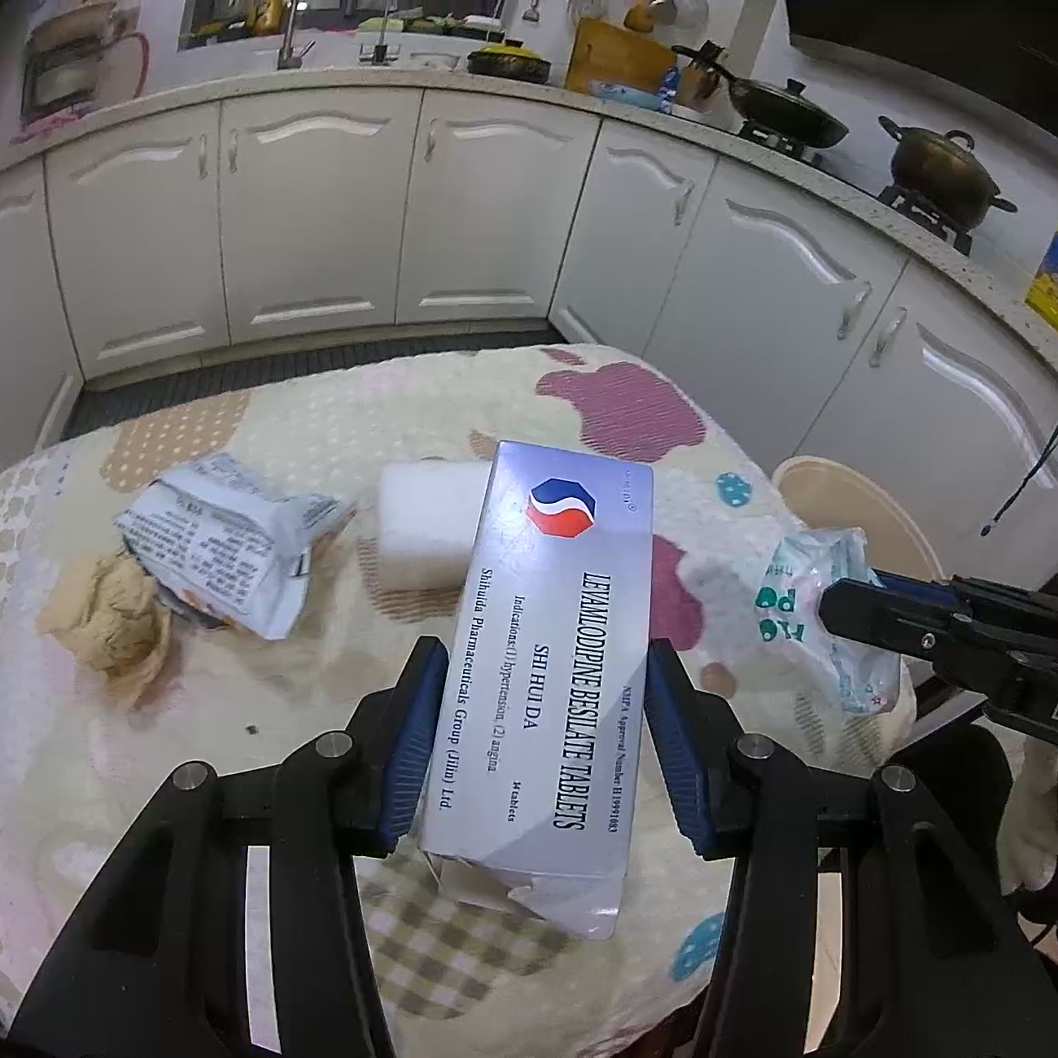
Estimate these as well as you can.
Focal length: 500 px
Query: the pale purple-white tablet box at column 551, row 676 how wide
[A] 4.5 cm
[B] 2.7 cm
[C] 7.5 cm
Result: [A] 4.5 cm
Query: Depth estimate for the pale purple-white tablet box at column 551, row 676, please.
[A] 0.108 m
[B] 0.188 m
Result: [A] 0.108 m
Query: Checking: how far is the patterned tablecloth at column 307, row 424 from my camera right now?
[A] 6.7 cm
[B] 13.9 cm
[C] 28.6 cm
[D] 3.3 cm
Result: [C] 28.6 cm
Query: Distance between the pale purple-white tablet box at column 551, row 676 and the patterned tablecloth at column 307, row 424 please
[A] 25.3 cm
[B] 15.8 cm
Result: [A] 25.3 cm
